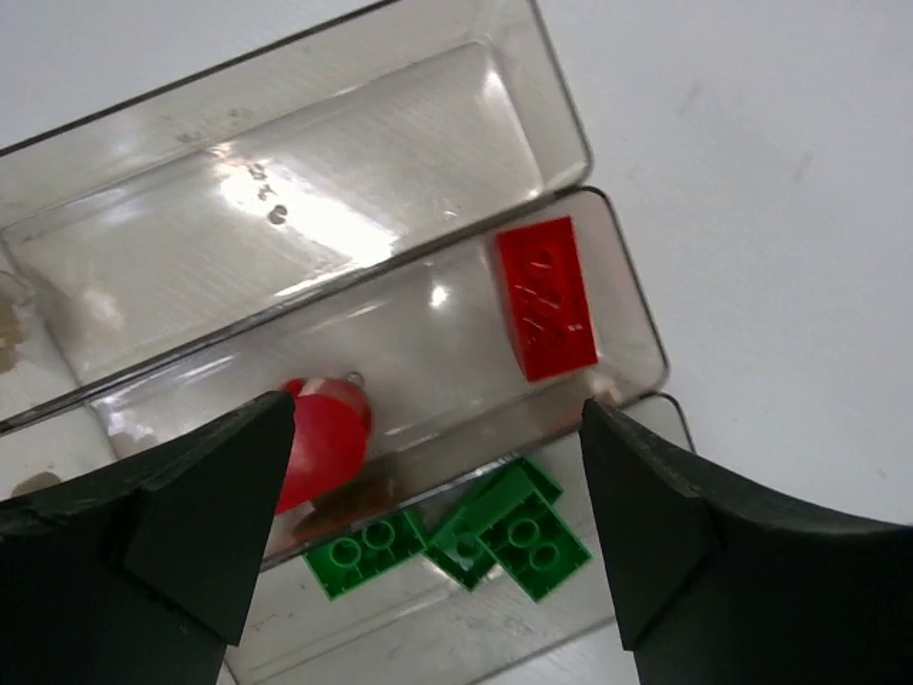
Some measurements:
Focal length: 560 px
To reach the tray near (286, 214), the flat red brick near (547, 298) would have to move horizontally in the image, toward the left.
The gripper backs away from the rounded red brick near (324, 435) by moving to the right.
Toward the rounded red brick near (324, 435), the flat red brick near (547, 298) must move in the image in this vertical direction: down.
